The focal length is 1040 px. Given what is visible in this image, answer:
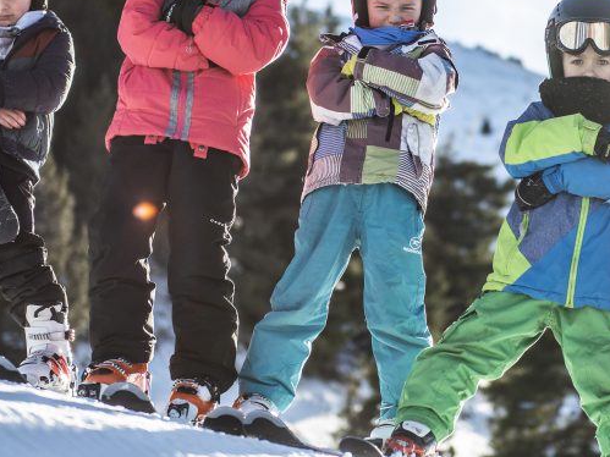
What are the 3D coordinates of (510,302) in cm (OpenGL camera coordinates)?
(78, -28, -390)

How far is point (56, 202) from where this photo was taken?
72.8 feet

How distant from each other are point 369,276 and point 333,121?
688 millimetres

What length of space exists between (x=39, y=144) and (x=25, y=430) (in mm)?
2591

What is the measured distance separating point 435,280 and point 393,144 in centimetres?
1638

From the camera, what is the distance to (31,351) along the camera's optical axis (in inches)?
173

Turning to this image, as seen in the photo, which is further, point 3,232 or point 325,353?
point 325,353

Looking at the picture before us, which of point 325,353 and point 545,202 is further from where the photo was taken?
point 325,353

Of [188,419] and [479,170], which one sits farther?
[479,170]

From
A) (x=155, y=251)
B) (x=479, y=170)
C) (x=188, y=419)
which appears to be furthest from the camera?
(x=155, y=251)

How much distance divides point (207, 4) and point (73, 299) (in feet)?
58.9

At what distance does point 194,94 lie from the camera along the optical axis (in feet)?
14.1

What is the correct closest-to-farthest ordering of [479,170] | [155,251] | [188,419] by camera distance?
[188,419]
[479,170]
[155,251]

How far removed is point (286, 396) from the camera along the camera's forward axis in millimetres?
4181

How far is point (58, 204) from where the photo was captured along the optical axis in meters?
22.2

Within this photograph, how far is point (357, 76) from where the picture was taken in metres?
4.27

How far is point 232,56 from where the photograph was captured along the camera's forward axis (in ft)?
13.8

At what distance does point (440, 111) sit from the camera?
4.46 meters

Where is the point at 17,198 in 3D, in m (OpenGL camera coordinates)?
(-1.21, 0.13, -4.58)

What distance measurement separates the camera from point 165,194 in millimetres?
4288

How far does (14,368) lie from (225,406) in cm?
94

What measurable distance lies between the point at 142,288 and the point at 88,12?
29.5m

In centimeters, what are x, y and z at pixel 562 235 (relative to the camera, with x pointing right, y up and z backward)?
(98, -3, -385)
